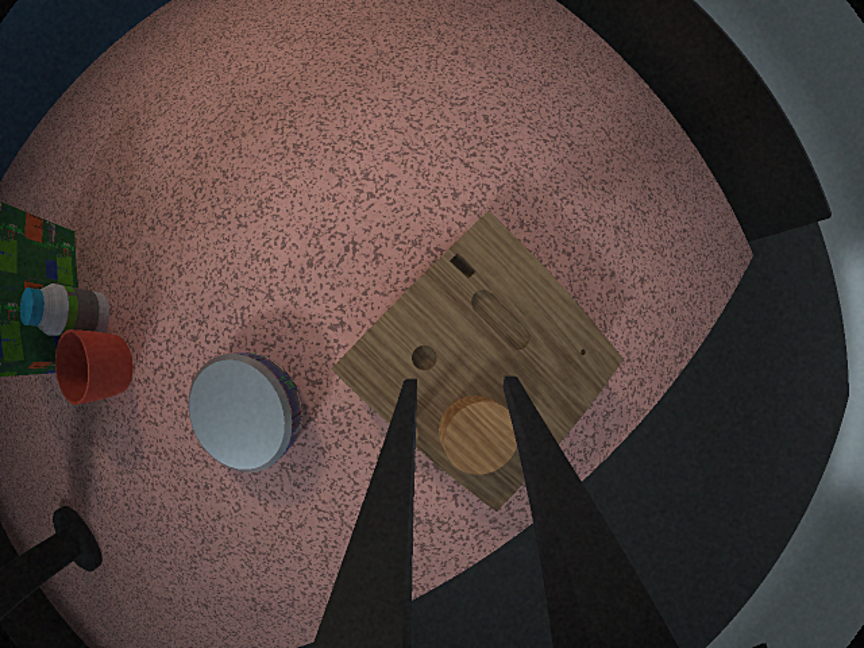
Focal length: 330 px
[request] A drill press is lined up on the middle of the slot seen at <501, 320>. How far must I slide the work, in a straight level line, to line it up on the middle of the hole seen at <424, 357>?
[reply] 2.0 inches.
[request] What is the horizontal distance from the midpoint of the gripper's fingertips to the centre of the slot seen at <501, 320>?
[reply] 1.9 inches.
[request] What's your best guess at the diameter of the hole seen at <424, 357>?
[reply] 0.6 inches.
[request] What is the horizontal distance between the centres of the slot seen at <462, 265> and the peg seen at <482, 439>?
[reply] 3.9 inches.
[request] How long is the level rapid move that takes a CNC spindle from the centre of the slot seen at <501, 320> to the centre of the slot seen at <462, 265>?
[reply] 1.6 inches.
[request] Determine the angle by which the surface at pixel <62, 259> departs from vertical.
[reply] 0°.
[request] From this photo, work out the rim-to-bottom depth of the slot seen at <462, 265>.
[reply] 0.4 inches.
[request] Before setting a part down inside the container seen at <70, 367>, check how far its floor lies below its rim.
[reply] 2.2 inches.
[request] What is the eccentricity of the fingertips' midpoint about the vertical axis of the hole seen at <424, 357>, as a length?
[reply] 0.4 inches.
